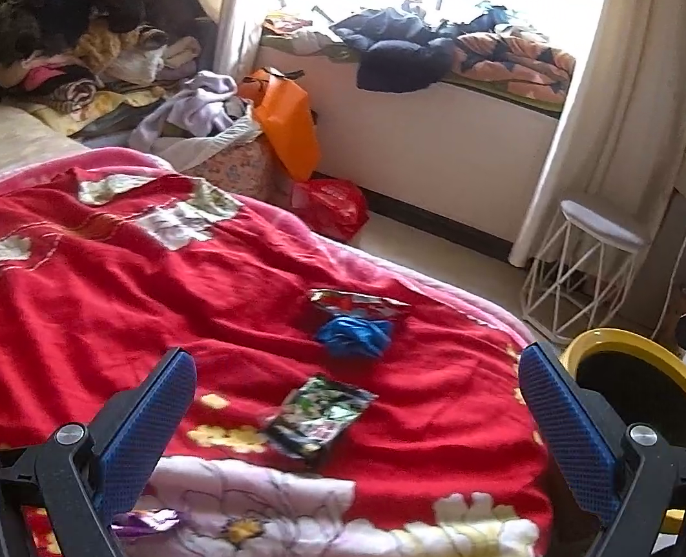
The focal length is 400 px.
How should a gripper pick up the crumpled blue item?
Pinch it gently from above
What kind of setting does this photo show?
It shows a cluttered bedroom with clothes piled around.
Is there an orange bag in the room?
Yes, an orange bag
Quick one: depth of point (314, 448)?
About 24.7 centimetres from the camera.
